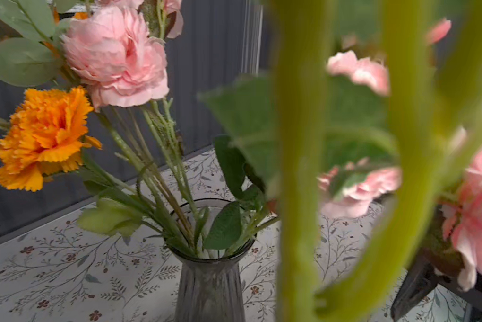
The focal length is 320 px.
To centre the rose at (114, 54) in the shot, which way should the camera pan, left or right?
left

Suppose a toy car drives from the rose at (114, 54) straight to the photo's right side. Does it have to cross the middle of the photo?
yes

